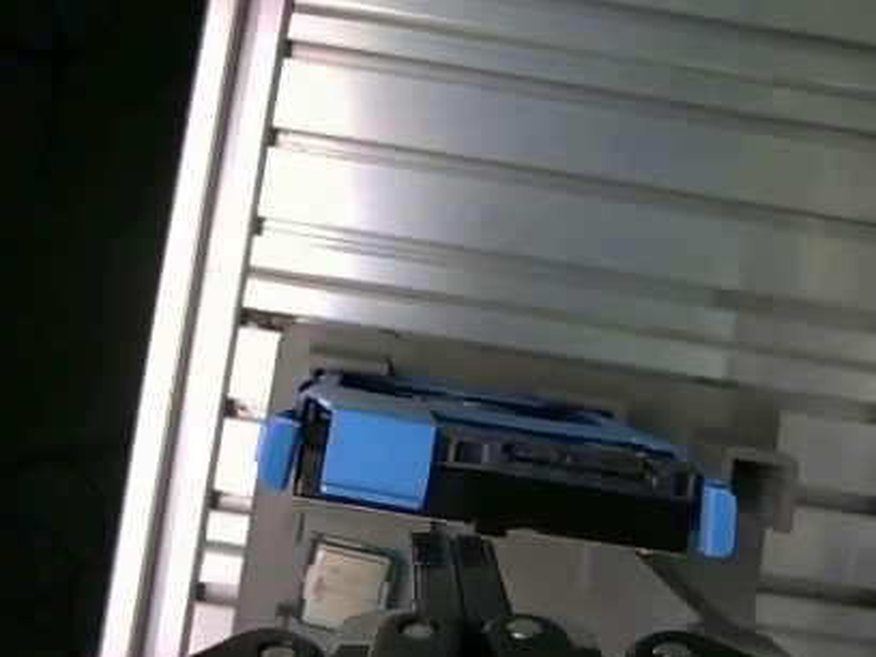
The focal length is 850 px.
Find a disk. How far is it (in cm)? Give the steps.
Position in the image: (501, 475)
Endpoints: (264, 425), (732, 501)
Span in pixels = √((732 - 264)² + (501 - 425)²) = 474 px
True span ≈ 11.4 cm
Distance = focal length × true span / span in pixels = 850 × 11.4 / 474 = 20.4 cm
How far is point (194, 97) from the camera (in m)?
0.371
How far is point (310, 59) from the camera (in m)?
0.375
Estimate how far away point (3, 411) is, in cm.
116.5
